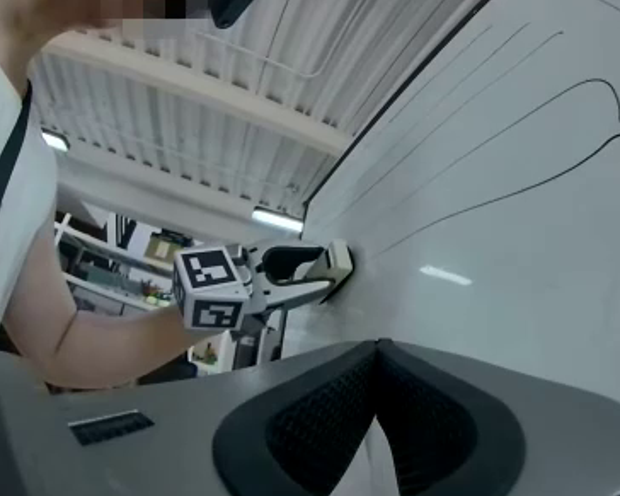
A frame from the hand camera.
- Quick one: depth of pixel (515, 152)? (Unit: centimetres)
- 15.3 centimetres
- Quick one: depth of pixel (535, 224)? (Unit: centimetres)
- 13.0 centimetres
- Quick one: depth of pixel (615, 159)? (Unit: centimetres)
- 7.6 centimetres
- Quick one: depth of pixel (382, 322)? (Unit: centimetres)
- 28.4 centimetres
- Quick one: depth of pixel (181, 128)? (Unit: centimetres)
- 240.4 centimetres
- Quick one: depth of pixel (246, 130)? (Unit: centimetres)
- 229.2 centimetres
